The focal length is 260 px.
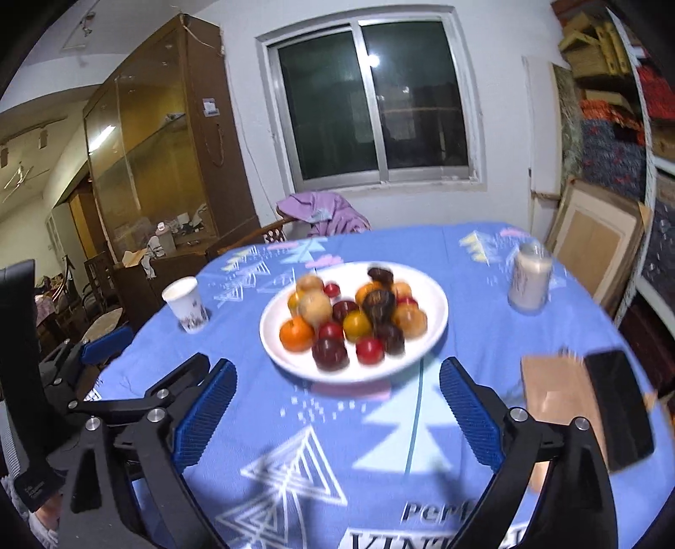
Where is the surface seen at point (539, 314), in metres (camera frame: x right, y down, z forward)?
(0.302, 0.040, 0.305)

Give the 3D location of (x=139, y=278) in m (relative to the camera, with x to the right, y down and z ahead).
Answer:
(-1.265, -0.059, 1.287)

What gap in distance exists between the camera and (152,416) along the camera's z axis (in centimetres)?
6.1

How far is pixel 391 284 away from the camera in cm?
37.3

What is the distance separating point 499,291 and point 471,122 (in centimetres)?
128.2

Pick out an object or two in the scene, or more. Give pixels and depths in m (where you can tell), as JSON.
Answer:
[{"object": "phone", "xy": [618, 406]}, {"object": "tan sheet", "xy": [549, 393], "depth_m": 0.195}]

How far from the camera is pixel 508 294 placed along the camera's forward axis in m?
0.346

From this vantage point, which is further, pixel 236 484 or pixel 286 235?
pixel 286 235

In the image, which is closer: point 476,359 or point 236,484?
point 236,484

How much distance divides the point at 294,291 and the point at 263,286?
0.167 meters

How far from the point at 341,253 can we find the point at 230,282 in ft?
0.880

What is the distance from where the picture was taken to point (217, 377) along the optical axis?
93 millimetres

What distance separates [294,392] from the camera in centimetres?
28.5

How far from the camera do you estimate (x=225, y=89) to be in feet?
3.617

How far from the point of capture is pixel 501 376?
0.242m

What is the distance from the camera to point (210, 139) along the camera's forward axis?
106.0cm

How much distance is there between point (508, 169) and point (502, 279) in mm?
1158

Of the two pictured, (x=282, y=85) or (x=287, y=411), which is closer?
(x=287, y=411)
